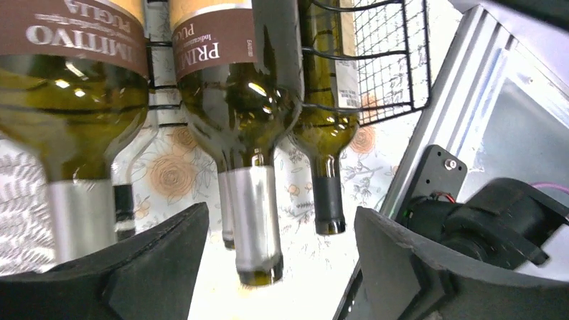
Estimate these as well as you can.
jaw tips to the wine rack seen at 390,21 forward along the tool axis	12.0 inches
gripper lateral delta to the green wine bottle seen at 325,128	right: 1.5 inches
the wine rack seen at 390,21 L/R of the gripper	right
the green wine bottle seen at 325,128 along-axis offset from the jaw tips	5.2 inches
